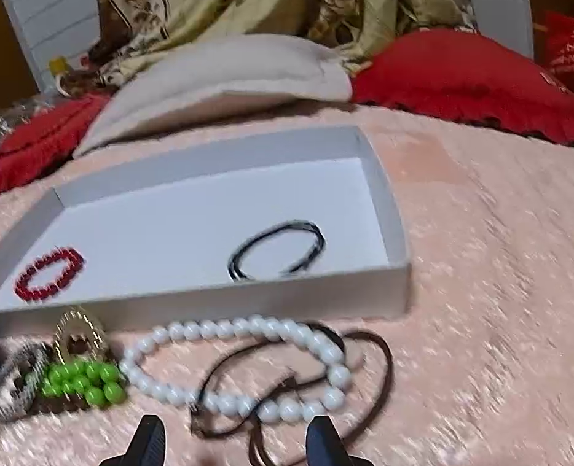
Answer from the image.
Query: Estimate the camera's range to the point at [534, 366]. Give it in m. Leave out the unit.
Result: 0.143
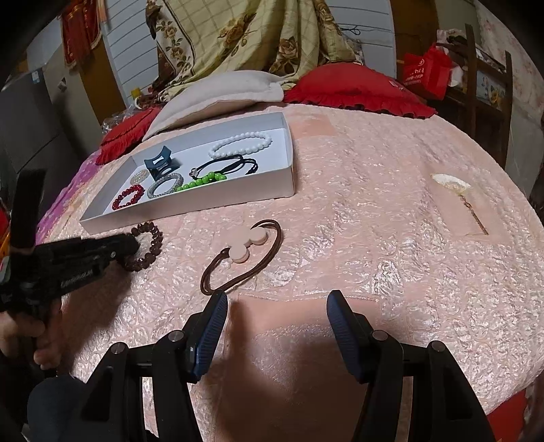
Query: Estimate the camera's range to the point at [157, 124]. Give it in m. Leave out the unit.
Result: 0.474
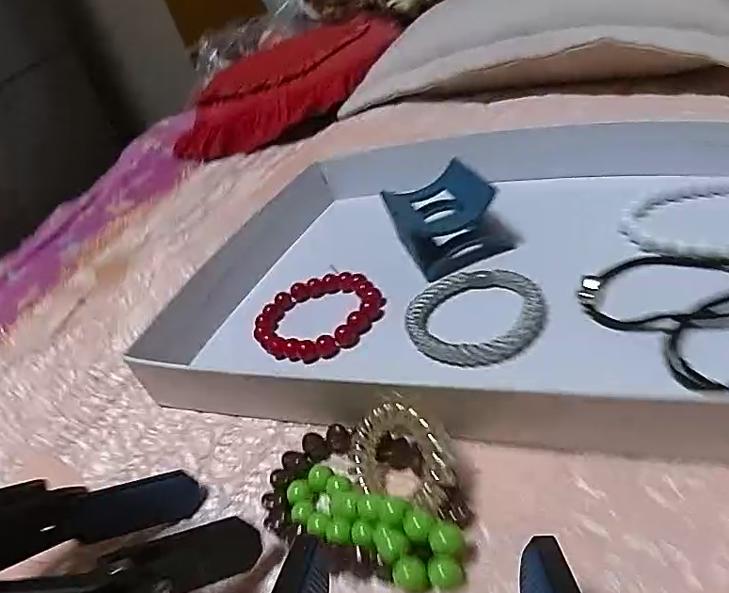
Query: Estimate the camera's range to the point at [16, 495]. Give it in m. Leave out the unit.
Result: 0.186
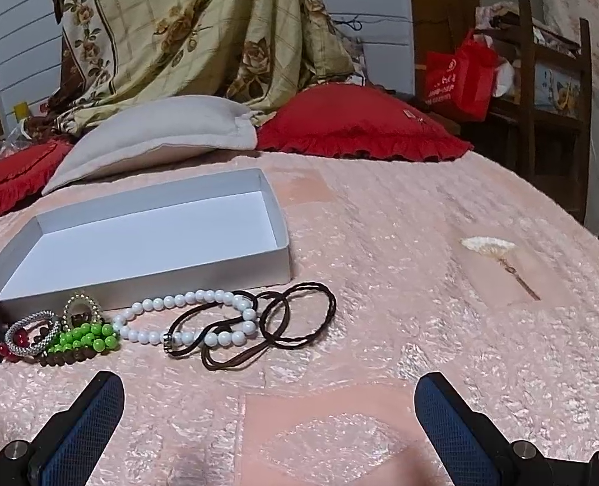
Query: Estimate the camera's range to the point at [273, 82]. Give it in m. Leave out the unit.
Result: 1.084
